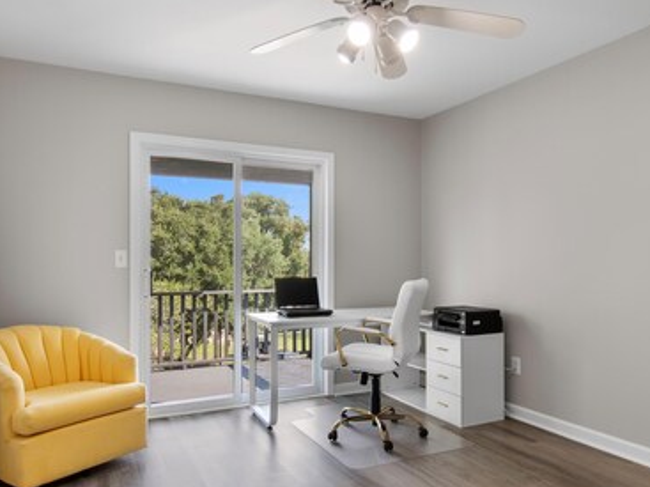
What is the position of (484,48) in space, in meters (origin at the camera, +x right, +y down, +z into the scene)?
(1.01, -1.23, 3.34)

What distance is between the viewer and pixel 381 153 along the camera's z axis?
15.9 ft

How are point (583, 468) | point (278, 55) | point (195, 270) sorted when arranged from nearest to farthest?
point (583, 468) → point (278, 55) → point (195, 270)

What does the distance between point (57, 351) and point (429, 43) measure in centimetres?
302

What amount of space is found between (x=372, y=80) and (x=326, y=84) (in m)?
0.35

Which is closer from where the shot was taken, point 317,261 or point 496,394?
point 496,394

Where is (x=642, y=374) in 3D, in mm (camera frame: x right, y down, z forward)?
(1878, 780, 2972)

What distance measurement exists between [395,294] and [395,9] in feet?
9.69

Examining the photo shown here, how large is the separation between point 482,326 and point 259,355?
6.05 ft

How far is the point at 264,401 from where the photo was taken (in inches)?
168

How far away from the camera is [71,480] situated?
276cm

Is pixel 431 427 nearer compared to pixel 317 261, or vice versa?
pixel 431 427

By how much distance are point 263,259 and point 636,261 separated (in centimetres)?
275

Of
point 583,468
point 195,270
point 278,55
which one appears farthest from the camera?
point 195,270

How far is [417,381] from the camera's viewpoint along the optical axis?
472 cm

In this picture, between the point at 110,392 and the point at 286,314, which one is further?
the point at 286,314

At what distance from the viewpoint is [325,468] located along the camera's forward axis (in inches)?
114

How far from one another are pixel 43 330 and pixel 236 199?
171 cm

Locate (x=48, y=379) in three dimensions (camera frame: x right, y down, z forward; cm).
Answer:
(-170, 85, 318)

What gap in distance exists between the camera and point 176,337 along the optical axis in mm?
4320

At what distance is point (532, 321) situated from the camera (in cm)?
373

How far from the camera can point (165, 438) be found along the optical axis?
342 centimetres

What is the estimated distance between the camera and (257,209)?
4392 mm
